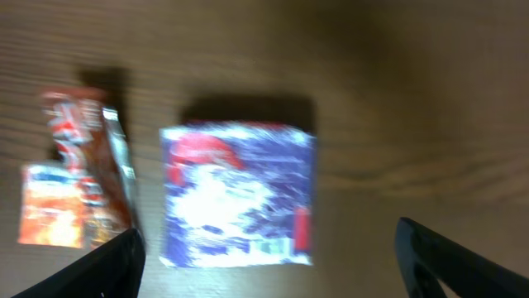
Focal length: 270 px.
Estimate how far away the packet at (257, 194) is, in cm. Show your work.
True size ≈ 11.8 cm
Edge pixels: (166, 194), (311, 194)
Apparent size = 311 - 166 = 145 px
Depth = focal length * true size / apparent size = 270 * 11.8 / 145 = 22.0 cm
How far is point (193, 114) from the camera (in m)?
0.26
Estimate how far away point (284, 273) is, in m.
0.29
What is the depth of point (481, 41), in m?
0.28
